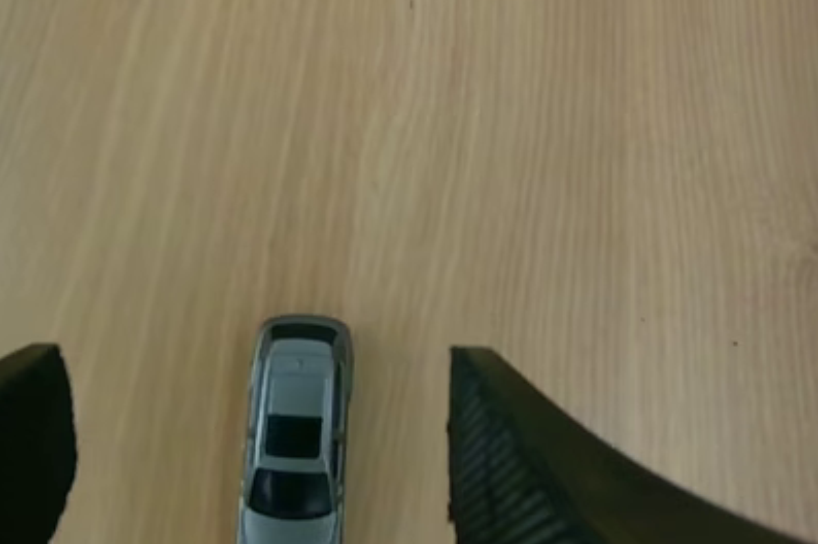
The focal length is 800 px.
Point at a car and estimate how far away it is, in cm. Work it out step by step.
Location: (295, 477)
Edges: (246, 450), (344, 457)
Size in pixels = √((344 − 246)² + (457 − 450)²) = 98 px
Actual size ≈ 2.4 cm
Depth = focal length × actual size ÷ size in pixels = 800 × 2.4 ÷ 98 = 19.6 cm
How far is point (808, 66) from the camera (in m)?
0.27
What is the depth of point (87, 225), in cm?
23.3
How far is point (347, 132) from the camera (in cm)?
24.9
